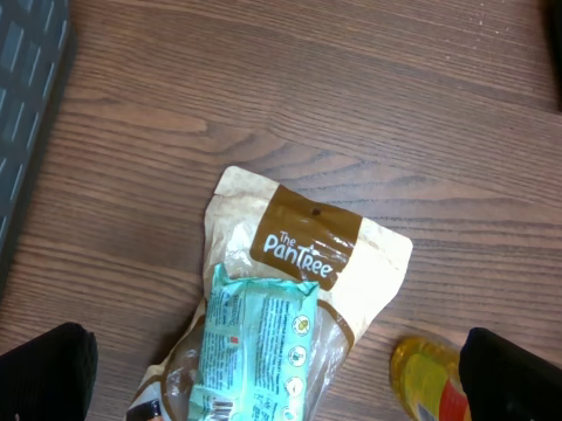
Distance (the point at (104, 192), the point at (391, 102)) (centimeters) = 24.7
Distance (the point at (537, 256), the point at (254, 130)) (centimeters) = 26.2
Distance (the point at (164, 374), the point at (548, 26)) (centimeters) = 43.3
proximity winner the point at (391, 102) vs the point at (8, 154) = point at (8, 154)
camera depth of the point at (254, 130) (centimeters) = 31.1
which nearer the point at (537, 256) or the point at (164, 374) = point at (164, 374)
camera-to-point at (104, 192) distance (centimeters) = 29.7
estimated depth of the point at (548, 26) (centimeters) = 34.1
